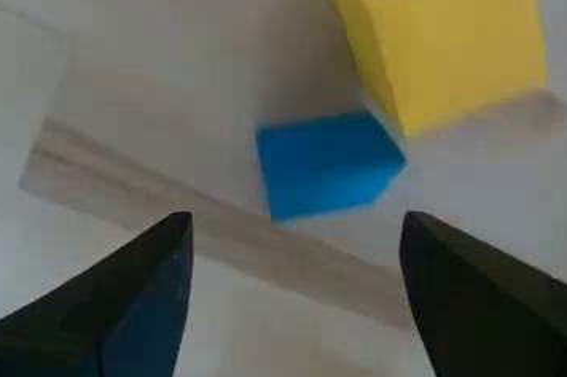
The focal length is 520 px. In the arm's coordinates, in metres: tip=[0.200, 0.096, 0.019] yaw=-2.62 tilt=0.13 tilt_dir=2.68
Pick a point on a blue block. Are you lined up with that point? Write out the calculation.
Blue block: pixel (332, 159)
Going straight down, the gripper lands at: (284, 185)
Offset right in the image ≈ 0.013 m
Offset up in the image ≈ 0.004 m
Image right, in the arm's axes = (cos(yaw), sin(yaw)) = (cos(-2.62), sin(-2.62)) = (-0.867, -0.498)
Image up, in the arm's axes = (-sin(yaw), cos(yaw)) = (0.498, -0.867)
Move = offset right × image right + offset up × image up = 0.013 × (-0.867, -0.498) + 0.004 × (0.498, -0.867) = (-0.009, -0.010) m
Goal = tip + move = (0.200, 0.096) + (-0.009, -0.010) = (0.191, 0.086) m
Length of the move = √((-0.009)² + (-0.010)²) = 0.013 m
Lined up (within 0.02 m)? 0.013 < 0.02, so yes
